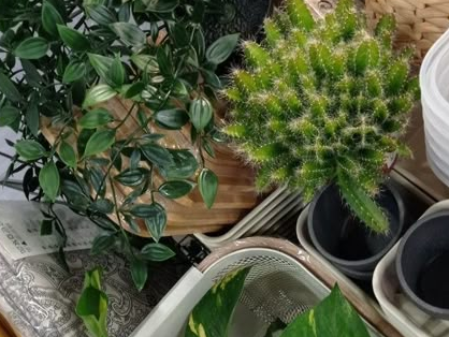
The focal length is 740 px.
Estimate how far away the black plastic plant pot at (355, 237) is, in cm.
80.4
